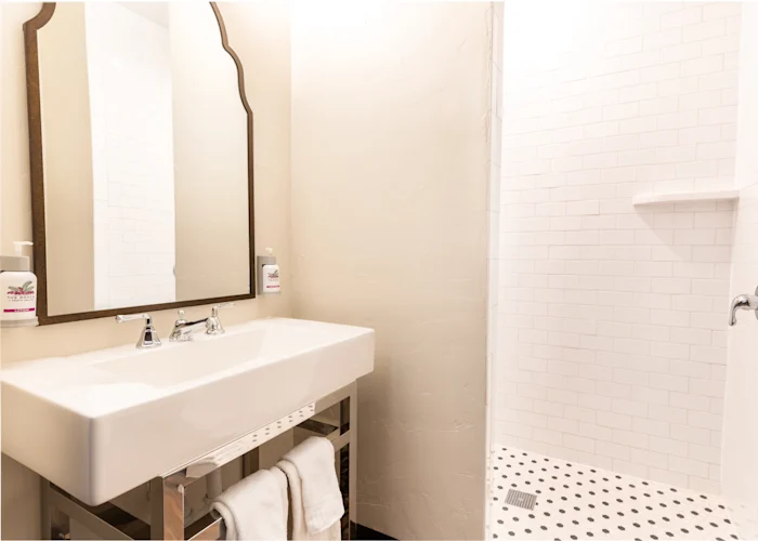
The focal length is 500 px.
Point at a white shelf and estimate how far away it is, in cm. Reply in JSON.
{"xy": [687, 197], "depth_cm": 204.3}
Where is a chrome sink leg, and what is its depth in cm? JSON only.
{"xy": [353, 457], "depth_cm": 154.0}
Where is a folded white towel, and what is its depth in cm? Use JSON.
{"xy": [316, 483], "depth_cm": 133.0}
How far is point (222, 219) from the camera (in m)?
1.59
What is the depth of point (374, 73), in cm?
166.4
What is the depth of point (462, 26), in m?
1.50
